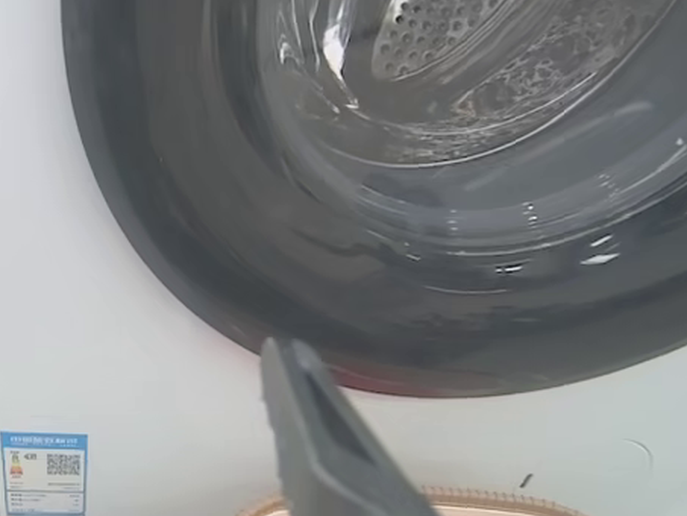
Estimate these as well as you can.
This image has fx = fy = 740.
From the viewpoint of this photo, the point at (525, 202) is 50.2 cm away.
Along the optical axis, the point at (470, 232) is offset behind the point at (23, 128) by 11.2 cm.
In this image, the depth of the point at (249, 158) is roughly 41.5 cm.
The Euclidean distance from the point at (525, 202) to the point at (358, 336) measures 12.9 cm.
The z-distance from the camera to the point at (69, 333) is 47.1 cm.
